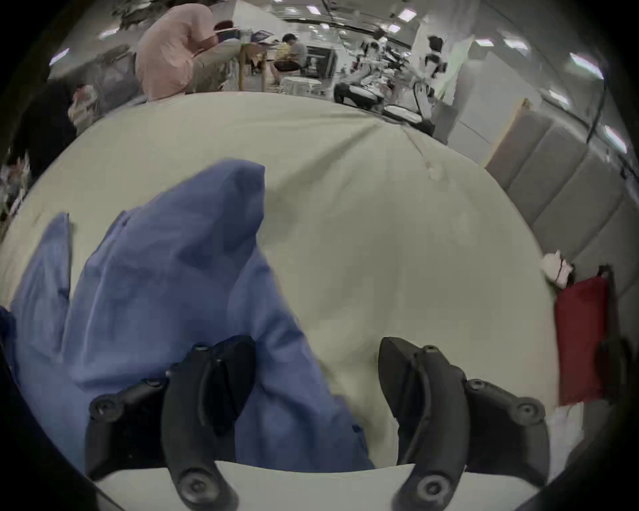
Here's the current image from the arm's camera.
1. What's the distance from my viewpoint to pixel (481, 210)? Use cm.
23.6 centimeters
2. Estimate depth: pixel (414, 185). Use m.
0.204 meters
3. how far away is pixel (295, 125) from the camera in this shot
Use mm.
233 millimeters
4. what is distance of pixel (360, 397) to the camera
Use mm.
75 millimeters
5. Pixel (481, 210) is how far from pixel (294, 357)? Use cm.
34.3 centimeters
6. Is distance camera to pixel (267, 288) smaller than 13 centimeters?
yes
